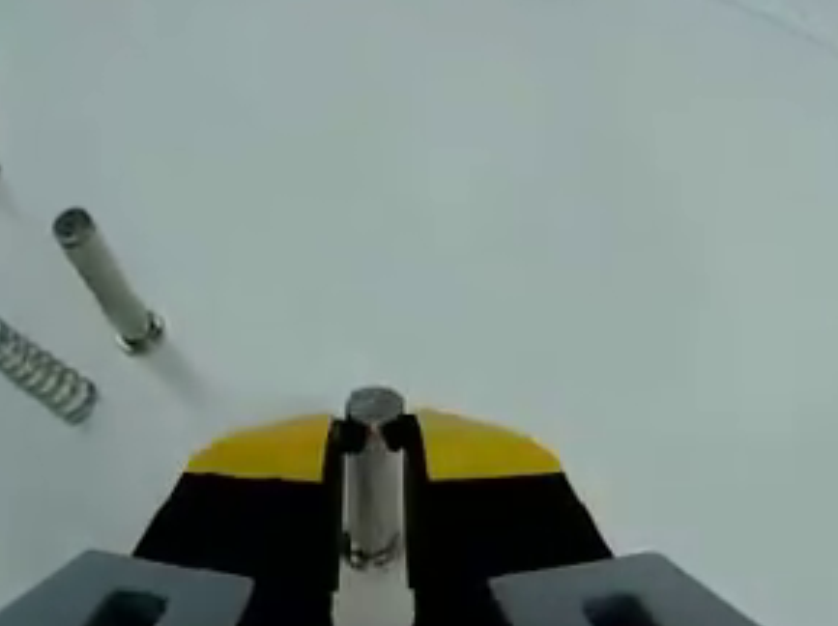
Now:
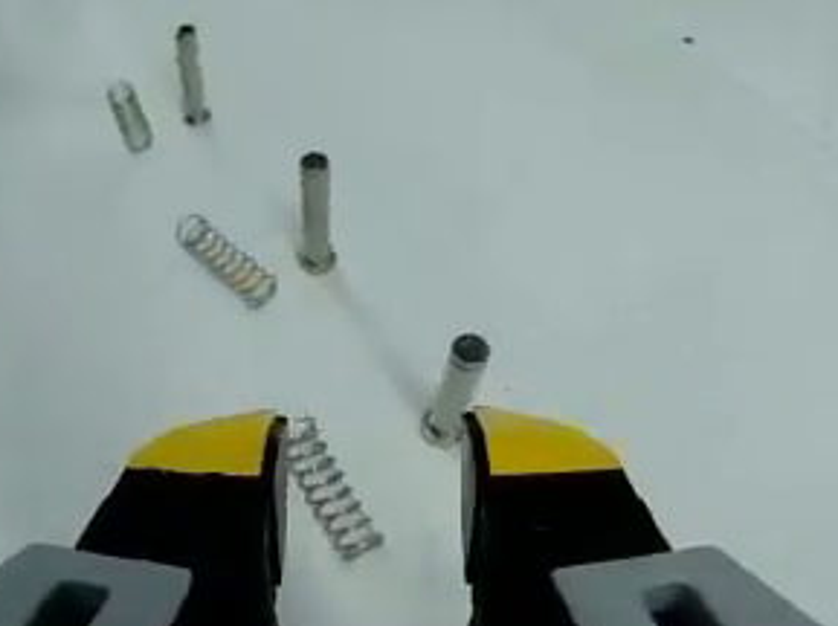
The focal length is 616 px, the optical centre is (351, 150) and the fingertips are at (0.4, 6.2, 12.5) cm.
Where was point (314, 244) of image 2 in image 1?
[126, 320]
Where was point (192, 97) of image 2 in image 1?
out of view
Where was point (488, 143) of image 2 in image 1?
[333, 110]
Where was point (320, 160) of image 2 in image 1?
[83, 220]
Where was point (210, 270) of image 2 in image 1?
[16, 383]
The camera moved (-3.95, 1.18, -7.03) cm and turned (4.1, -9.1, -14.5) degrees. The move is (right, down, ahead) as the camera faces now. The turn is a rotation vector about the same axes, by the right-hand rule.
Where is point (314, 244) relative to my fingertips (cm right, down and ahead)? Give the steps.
Same point in image 1: (126, 320)
Lens distortion: too large to triangulate
Depth ≈ 25.3 cm
Right of the camera = (x - centre x) × depth / focal length = (314 - 351) × 25.3 / 616 = -1.5 cm
Down from the camera = (y - centre y) × depth / focal length = (244 - 150) × 25.3 / 616 = 3.9 cm
From the fingertips = (right, down, depth) - fingertips = (-1.5, 3.9, 25.3) - (0.4, 6.2, 12.5) = (-1.9, -2.3, 12.8) cm
Between the fingers? no
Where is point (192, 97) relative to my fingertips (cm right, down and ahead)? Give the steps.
Same point in image 1: out of view, so can't triangulate
Depth ≈ 32.9 cm
Right of the camera ≈ -8.7 cm
Down from the camera ≈ -2.9 cm
From the fingertips = (right, down, depth) - fingertips = (-8.7, -2.9, 32.9) - (0.4, 6.2, 12.5) = (-9.1, -9.1, 20.4) cm
Between the fingers? no
